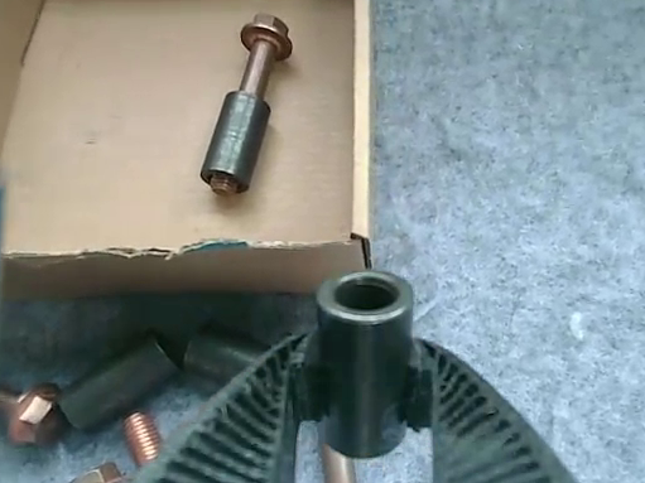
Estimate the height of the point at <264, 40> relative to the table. 0.6 inches.
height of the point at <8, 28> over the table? 0.6 inches.
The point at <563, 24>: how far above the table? 0.0 inches.
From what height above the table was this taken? 7.8 inches.
